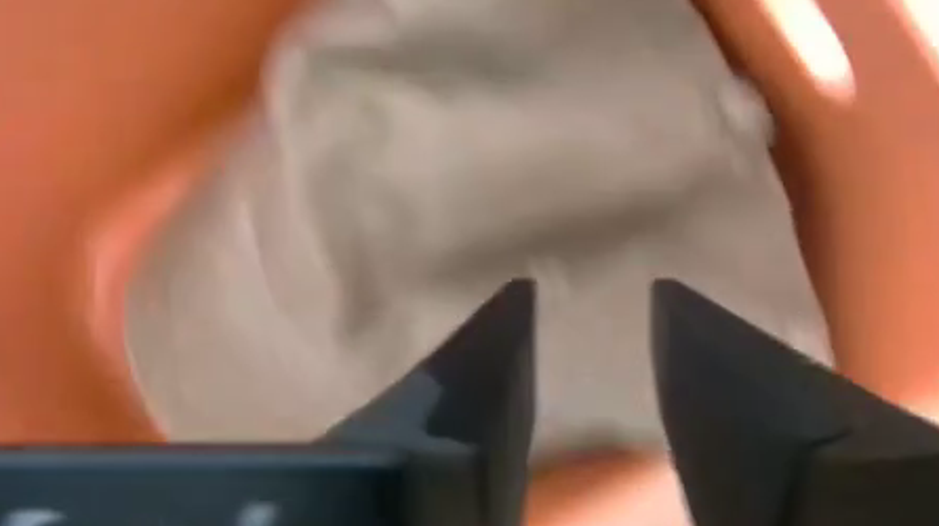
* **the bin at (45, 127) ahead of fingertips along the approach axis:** 4.0 in
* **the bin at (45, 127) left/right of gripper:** left
